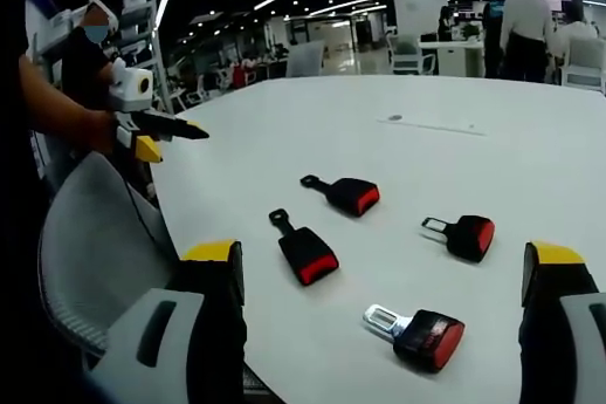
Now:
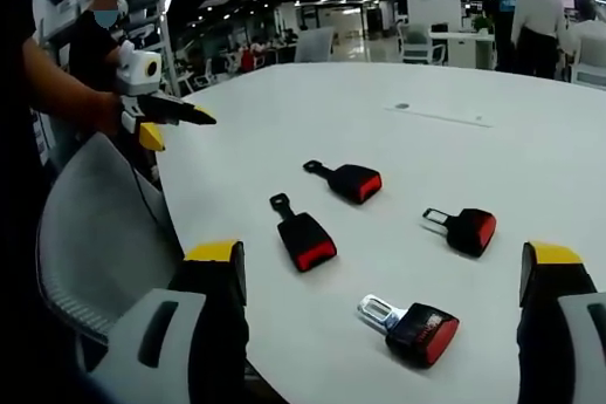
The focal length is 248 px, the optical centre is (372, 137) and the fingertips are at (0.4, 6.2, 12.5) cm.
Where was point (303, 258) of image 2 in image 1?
[306, 271]
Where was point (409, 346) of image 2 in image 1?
[416, 352]
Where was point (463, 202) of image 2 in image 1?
[459, 208]
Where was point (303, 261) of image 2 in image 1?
[306, 275]
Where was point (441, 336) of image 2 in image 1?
[448, 341]
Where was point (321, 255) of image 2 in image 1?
[323, 269]
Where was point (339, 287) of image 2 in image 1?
[342, 299]
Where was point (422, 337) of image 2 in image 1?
[429, 343]
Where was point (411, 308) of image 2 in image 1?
[416, 315]
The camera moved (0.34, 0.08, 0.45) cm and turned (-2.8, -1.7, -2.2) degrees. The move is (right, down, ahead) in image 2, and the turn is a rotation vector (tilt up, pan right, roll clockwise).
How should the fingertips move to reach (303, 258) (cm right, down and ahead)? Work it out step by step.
Same point in image 1: (306, 271)
Lens distortion: too large to triangulate
Estimated depth ≈ 23.2 cm
Right of the camera ≈ -7.3 cm
Down from the camera ≈ 12.8 cm
From the fingertips = (right, down, depth) - fingertips = (-7.3, 12.8, 23.2) - (0.4, 6.2, 12.5) = (-7.7, 6.6, 10.7) cm
Would closing now pinch that exact spot? no
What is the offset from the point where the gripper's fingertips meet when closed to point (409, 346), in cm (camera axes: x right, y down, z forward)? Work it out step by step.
Same point in image 1: (416, 352)
Lens distortion: too large to triangulate
Estimated depth ≈ 13.6 cm
Right of the camera ≈ 2.8 cm
Down from the camera ≈ 15.9 cm
From the fingertips = (right, down, depth) - fingertips = (2.8, 15.9, 13.6) - (0.4, 6.2, 12.5) = (2.4, 9.7, 1.1) cm
Would closing now pinch that exact spot? no
